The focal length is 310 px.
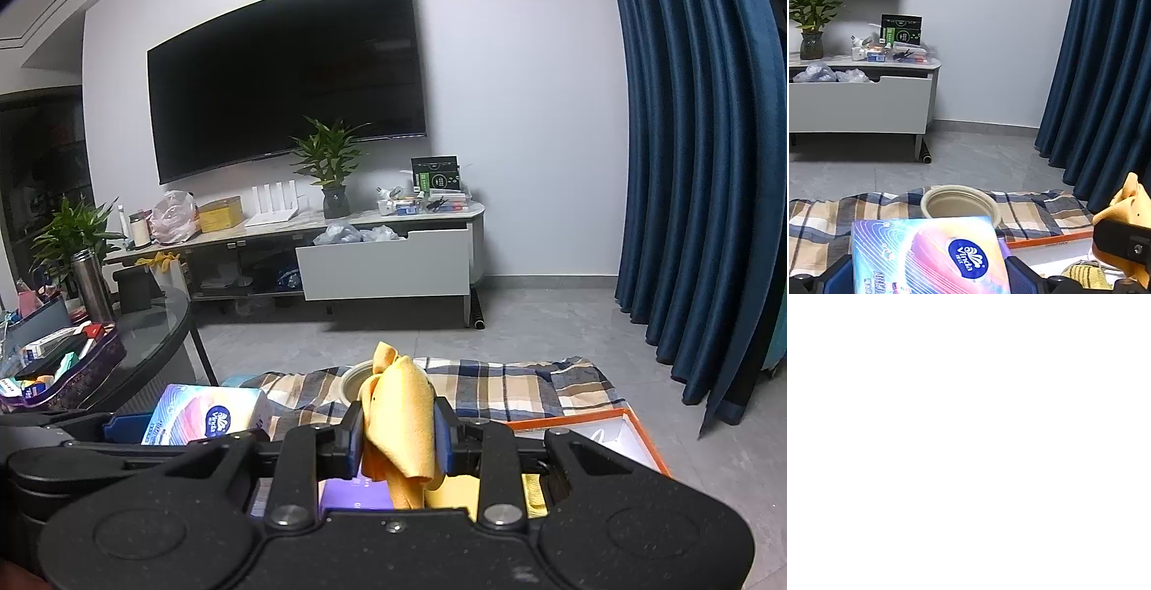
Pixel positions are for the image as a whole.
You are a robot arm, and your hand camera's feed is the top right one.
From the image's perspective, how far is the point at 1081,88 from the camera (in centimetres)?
147.3

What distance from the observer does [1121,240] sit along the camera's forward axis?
144 millimetres

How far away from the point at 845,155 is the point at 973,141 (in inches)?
28.97

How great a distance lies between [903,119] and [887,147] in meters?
0.338

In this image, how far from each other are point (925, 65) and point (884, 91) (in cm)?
23.4

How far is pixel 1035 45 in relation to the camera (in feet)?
5.628

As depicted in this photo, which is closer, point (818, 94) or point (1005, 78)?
point (818, 94)

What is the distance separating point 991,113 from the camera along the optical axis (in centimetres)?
187.1

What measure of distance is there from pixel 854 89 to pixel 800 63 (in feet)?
0.970

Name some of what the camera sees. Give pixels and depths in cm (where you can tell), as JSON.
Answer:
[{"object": "beige bowl", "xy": [959, 204], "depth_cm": 36.4}, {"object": "yellow cloth", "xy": [1133, 206], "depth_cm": 15.2}, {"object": "TV cabinet", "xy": [853, 106], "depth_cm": 113.0}, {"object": "colourful soft tissue pack", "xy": [932, 271], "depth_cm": 12.3}, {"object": "yellow towel", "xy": [1081, 275]}]

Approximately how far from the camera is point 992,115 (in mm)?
1881

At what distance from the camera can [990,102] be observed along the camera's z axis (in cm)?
183.5

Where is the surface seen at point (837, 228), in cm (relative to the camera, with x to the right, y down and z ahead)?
(-18.5, 11.3, 39.3)

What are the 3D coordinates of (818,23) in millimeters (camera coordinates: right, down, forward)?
(-634, -562, 1140)

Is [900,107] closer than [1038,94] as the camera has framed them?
Yes

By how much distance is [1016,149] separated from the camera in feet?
5.886

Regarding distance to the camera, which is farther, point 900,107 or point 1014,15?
point 1014,15

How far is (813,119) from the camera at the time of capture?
109.5 centimetres
